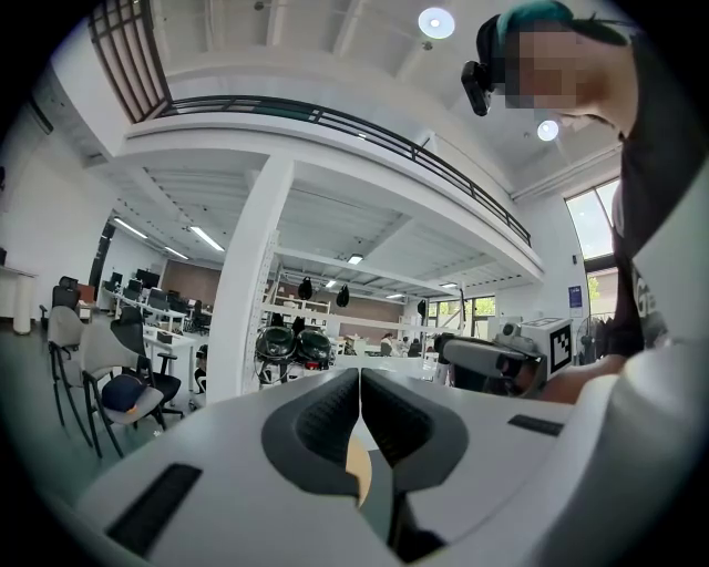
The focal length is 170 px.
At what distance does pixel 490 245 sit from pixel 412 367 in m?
1.95

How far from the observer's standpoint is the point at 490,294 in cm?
410.6

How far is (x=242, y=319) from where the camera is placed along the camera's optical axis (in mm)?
914

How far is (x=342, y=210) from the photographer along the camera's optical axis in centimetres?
221.2

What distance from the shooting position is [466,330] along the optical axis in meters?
4.89

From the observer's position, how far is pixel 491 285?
4076 mm

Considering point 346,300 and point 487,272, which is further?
point 487,272

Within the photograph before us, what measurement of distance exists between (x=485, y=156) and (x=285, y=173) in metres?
4.28

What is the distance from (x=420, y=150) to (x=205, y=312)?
6.64 metres

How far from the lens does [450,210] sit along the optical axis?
1689 mm

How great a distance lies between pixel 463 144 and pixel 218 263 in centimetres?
769.5

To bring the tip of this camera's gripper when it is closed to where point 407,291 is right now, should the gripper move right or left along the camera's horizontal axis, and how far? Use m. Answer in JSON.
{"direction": "right", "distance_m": 0.640}

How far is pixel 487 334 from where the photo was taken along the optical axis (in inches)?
141.62

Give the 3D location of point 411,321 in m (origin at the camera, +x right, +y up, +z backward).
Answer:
(2.234, -1.535, -6.590)

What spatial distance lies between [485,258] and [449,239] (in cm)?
99.2

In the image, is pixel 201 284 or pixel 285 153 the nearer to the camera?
pixel 285 153

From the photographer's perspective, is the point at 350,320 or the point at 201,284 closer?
the point at 350,320

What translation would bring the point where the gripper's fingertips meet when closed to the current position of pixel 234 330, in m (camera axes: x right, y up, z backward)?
(-0.772, -0.235, -0.778)

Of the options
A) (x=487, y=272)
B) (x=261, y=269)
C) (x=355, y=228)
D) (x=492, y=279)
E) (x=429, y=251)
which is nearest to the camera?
(x=261, y=269)

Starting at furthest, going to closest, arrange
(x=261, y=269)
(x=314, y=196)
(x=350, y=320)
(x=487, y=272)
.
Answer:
(x=487, y=272) → (x=314, y=196) → (x=350, y=320) → (x=261, y=269)

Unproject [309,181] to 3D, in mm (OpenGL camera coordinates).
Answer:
(-449, 982, -1409)

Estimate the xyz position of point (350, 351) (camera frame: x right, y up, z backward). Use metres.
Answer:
(-0.211, -2.223, -5.288)

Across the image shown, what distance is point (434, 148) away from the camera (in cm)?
246.0

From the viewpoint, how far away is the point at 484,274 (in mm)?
3706

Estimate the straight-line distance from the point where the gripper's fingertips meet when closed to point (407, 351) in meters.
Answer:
5.89

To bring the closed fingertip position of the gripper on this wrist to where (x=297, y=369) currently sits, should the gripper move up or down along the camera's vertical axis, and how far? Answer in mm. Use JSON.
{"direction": "down", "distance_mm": 560}

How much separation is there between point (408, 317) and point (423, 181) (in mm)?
5881
